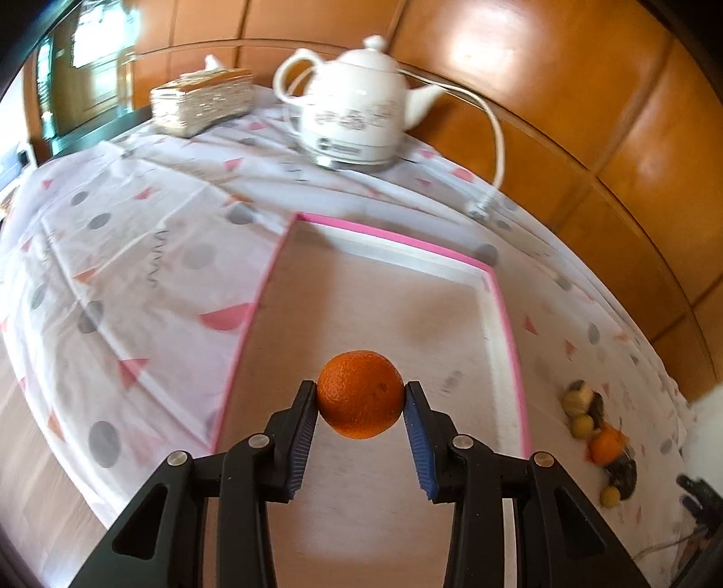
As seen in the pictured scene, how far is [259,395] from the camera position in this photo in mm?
155

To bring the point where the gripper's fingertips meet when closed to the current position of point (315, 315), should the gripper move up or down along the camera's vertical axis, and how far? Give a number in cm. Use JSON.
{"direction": "up", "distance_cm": 3.5}

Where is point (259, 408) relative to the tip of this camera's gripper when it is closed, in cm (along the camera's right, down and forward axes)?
(-5.9, 2.1, 2.0)

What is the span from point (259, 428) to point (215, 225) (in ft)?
0.612

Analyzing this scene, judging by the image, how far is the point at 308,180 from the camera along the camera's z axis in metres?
0.290

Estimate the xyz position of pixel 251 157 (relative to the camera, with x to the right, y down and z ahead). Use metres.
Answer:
(-0.137, -0.201, 0.295)

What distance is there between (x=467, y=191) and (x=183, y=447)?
0.468m

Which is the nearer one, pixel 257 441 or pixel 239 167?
pixel 257 441

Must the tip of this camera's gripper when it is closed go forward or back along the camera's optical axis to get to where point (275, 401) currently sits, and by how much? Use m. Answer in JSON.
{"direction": "forward", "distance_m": 0.025}

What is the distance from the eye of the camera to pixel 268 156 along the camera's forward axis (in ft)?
0.993

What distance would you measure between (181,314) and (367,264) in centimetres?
15.7

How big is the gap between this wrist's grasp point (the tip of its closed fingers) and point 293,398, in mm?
52

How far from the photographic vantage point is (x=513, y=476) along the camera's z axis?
6.1cm

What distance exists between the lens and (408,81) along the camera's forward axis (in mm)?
331

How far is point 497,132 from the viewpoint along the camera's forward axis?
0.266m

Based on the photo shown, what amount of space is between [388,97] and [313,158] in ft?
0.435

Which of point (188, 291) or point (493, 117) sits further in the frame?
point (493, 117)

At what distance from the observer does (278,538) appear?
111mm

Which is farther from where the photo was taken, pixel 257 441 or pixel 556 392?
pixel 556 392

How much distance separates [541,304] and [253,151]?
1.392ft

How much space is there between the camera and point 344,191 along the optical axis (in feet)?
0.938

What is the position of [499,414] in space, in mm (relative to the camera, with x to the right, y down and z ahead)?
(108, 76, 185)

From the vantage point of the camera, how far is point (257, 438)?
0.073 m

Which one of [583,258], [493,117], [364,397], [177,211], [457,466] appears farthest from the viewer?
[583,258]

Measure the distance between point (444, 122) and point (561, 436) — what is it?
46.3 centimetres

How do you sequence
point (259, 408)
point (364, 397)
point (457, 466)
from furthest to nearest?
point (259, 408), point (364, 397), point (457, 466)

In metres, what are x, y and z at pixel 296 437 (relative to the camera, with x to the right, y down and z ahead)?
(-0.019, 0.037, 0.077)
